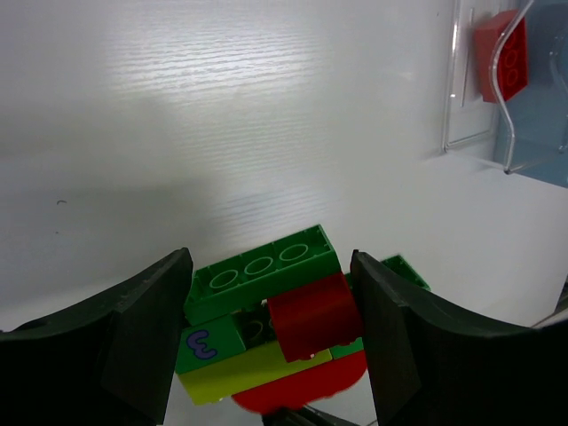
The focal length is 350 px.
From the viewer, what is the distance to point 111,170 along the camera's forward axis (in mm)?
198

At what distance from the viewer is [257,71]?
0.707 ft

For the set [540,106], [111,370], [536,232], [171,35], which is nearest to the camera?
[111,370]

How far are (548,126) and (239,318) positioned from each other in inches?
12.48

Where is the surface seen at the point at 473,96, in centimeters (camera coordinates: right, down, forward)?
(16.8, -10.6, 31.1)

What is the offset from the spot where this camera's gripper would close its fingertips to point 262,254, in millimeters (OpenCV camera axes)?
(-4, -1, 4)

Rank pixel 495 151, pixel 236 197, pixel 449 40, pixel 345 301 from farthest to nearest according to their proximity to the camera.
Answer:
pixel 495 151 → pixel 449 40 → pixel 236 197 → pixel 345 301

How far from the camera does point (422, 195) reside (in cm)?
32.9

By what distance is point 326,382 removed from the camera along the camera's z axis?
0.502 ft

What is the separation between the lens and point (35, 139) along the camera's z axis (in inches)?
6.94

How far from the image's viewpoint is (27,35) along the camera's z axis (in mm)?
161

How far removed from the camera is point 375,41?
24.6 cm

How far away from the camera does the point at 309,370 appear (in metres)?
0.149

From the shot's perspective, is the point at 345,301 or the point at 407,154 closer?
the point at 345,301

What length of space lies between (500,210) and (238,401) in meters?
0.380

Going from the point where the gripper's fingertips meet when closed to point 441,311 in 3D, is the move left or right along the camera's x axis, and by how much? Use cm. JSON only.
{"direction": "right", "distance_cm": 4.2}

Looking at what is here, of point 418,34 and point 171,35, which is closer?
point 171,35

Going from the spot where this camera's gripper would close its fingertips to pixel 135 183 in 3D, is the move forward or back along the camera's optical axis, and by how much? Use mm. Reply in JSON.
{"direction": "forward", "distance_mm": 57}

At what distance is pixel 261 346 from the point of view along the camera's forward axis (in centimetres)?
14.2

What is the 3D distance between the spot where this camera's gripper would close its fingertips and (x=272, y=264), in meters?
0.010

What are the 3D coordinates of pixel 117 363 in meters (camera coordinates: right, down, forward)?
(-0.039, 0.034, 0.079)

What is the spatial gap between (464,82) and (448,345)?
30.7 centimetres

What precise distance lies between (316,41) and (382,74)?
0.205 feet

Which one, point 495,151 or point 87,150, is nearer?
point 87,150

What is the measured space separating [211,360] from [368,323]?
6.8cm

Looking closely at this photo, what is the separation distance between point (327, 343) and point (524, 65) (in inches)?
11.78

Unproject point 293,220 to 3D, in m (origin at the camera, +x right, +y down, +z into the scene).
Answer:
(0.005, 0.006, 0.270)
